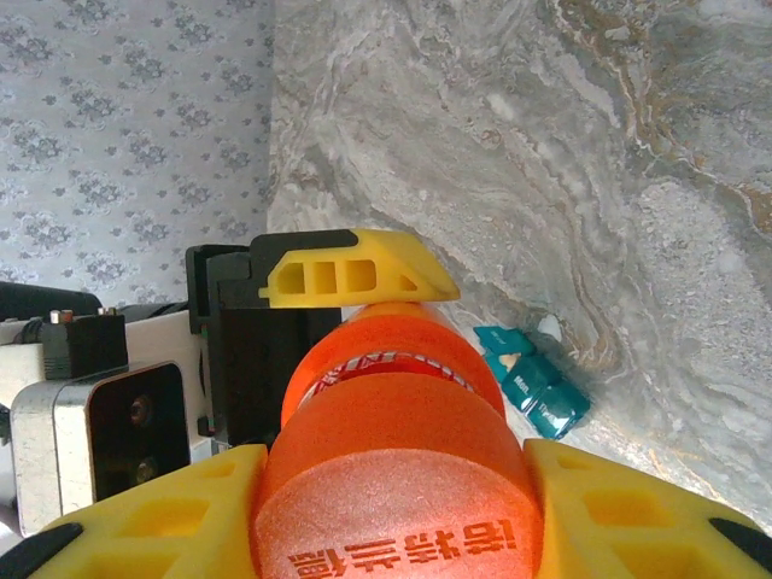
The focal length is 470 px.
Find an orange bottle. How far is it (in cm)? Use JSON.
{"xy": [395, 475], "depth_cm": 7.0}
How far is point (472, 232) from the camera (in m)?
0.415
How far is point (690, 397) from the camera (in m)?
0.289
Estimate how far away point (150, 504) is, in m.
0.071
